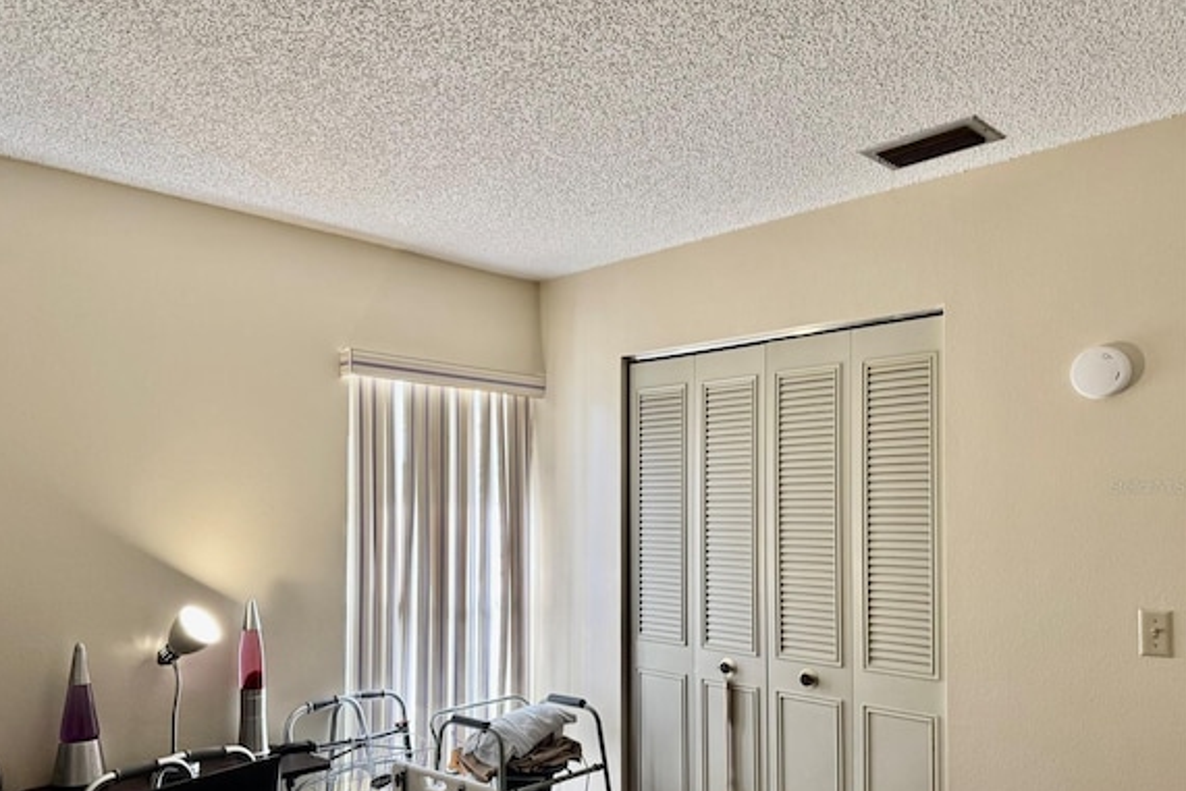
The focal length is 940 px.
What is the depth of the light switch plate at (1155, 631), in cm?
230.3
